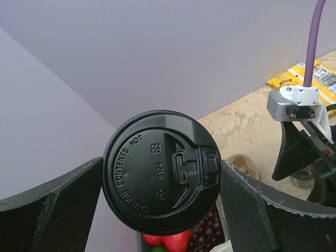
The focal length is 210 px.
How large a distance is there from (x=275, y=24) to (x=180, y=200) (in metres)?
0.68

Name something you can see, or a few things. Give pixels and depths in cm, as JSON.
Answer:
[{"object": "lid", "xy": [162, 171], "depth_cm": 13.4}]

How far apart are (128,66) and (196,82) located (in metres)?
0.23

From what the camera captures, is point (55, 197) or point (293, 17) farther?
point (293, 17)

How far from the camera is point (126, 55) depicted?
598 mm

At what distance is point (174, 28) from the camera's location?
1.870ft

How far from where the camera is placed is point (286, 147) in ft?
1.03

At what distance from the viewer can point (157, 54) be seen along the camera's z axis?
615 mm

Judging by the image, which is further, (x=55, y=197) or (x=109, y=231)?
(x=109, y=231)

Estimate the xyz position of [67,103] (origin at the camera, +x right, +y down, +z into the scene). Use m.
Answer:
(-0.302, -0.072, 0.595)

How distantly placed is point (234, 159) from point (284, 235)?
0.55 m

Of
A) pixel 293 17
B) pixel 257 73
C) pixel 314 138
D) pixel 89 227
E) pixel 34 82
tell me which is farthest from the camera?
pixel 257 73

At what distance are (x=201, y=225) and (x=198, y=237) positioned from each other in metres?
0.03

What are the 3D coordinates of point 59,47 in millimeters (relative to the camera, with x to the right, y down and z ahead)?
(-304, -219, 549)

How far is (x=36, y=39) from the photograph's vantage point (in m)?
0.53

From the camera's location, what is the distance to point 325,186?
0.694ft

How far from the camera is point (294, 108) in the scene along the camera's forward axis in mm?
219

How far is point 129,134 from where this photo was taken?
13.6 cm
